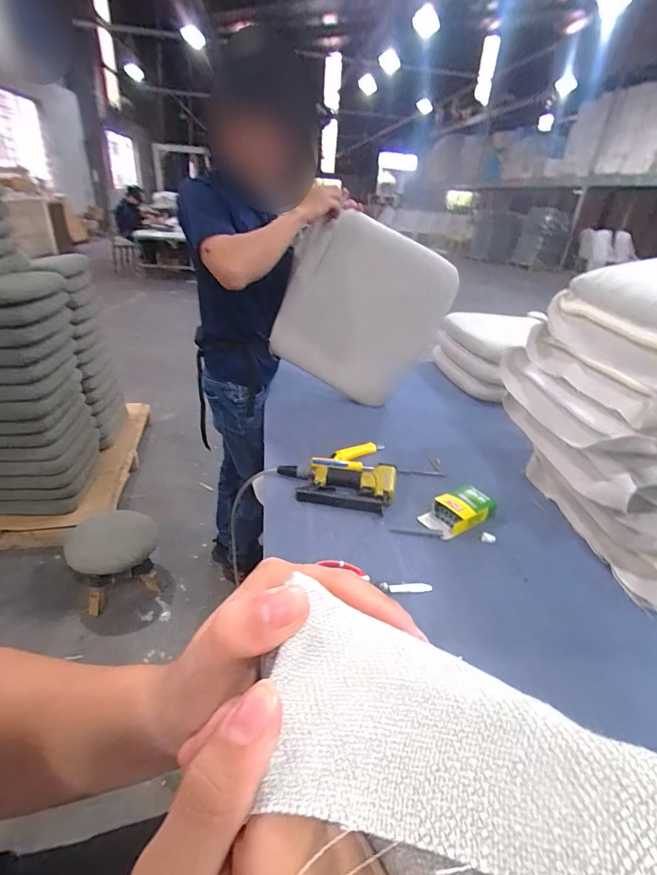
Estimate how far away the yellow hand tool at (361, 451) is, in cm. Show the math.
Edges: (332, 458), (384, 445)
Real span parallel to the image plane ≈ 12.9 cm
Span in the image = √((384 − 332)² + (458 − 445)²) = 54 px
Focal length ≈ 420 px
Depth = focal length × real span ÷ span in the image = 420 × 12.9 ÷ 54 = 100.3 cm
